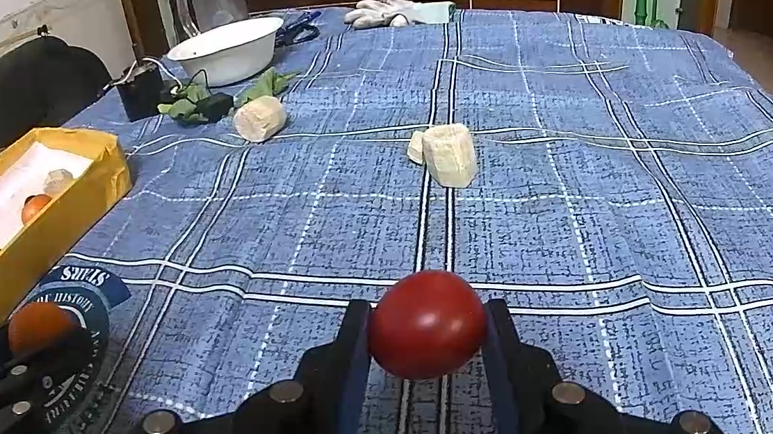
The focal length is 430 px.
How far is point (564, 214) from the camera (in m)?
0.226
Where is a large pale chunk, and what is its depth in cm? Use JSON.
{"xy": [446, 146], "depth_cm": 24.3}
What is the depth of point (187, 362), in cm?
16.3
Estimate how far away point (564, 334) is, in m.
0.168
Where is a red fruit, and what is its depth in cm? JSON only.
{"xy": [427, 325], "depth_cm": 9.7}
